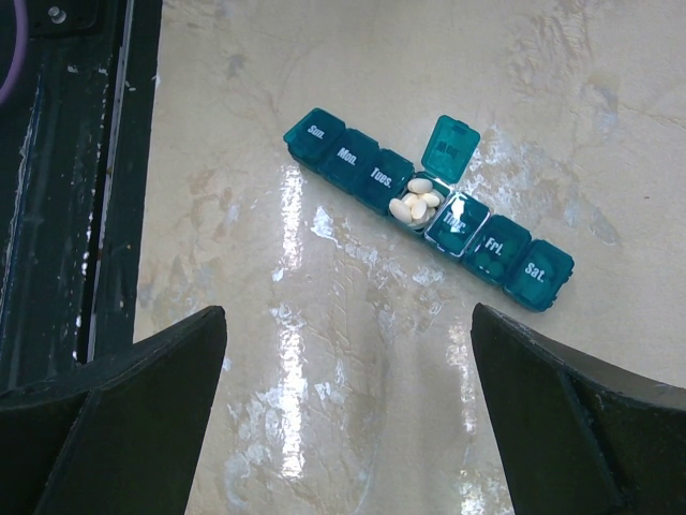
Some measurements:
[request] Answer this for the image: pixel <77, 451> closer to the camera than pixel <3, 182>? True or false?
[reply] true
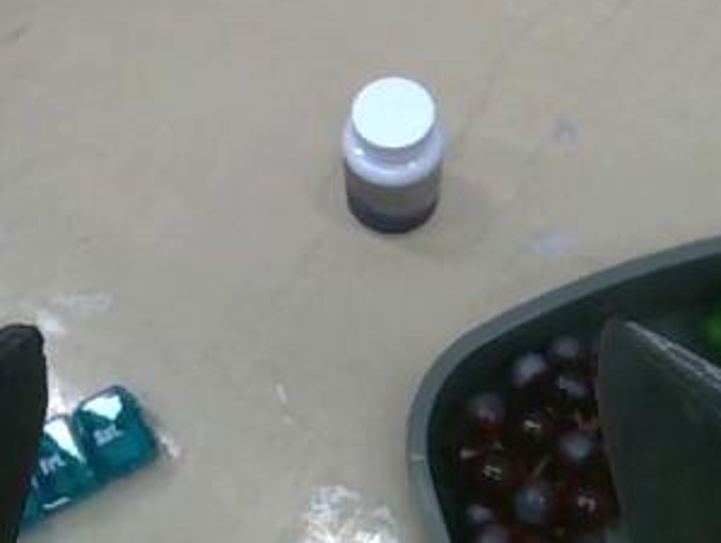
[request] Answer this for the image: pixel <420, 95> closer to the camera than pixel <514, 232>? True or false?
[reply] true
